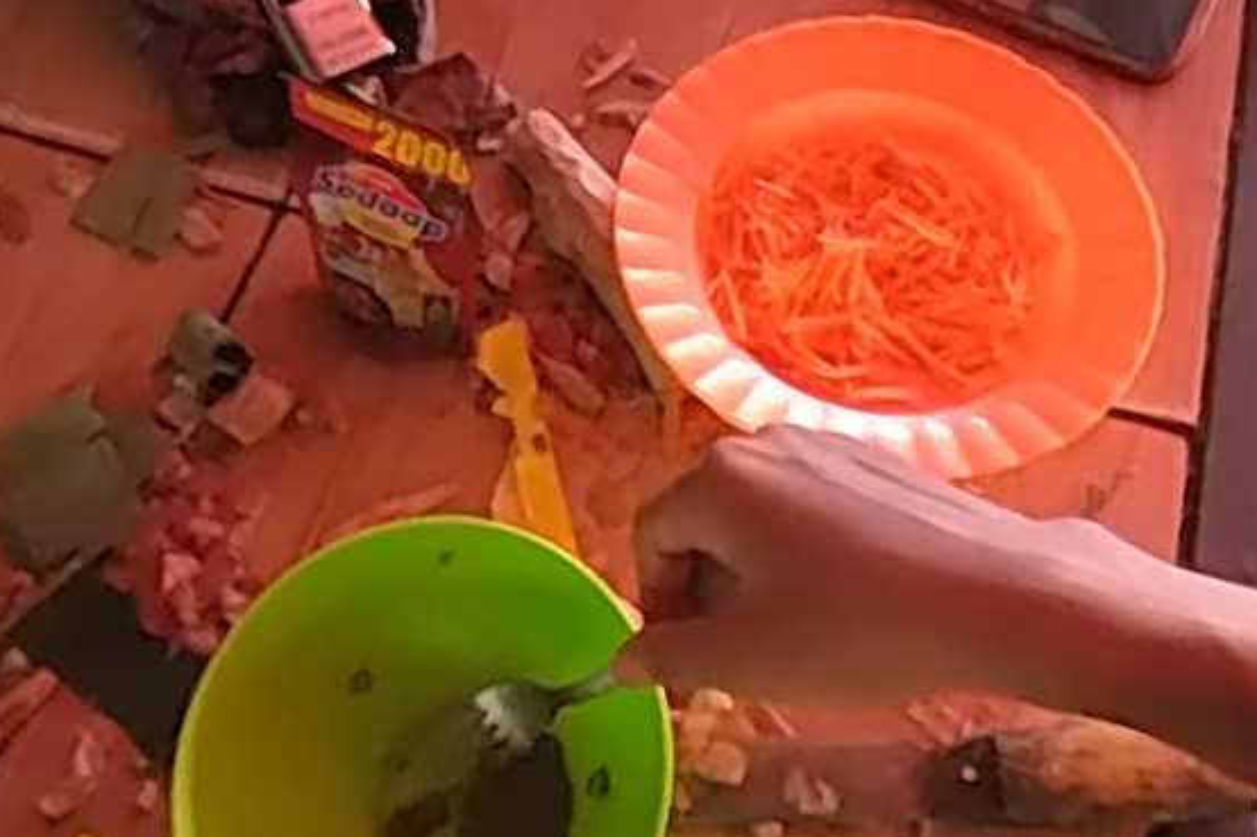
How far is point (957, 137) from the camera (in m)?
0.611
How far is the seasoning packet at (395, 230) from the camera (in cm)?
59.9
